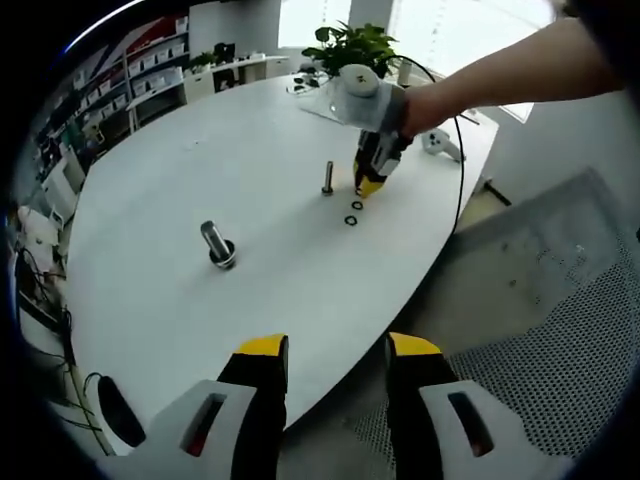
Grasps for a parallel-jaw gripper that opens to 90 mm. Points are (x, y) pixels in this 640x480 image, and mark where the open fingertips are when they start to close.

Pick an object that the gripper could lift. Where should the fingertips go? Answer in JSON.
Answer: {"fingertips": [[195, 259], [239, 230]]}

